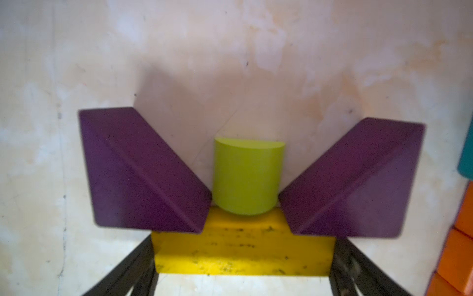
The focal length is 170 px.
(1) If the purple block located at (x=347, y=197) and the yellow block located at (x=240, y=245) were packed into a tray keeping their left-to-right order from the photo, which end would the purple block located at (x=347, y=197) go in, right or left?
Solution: right
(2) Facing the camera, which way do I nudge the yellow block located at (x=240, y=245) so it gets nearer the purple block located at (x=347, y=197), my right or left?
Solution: left
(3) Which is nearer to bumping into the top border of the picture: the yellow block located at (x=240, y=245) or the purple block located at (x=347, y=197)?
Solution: the purple block
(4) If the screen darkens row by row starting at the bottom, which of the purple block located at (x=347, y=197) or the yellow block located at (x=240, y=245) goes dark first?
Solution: the yellow block
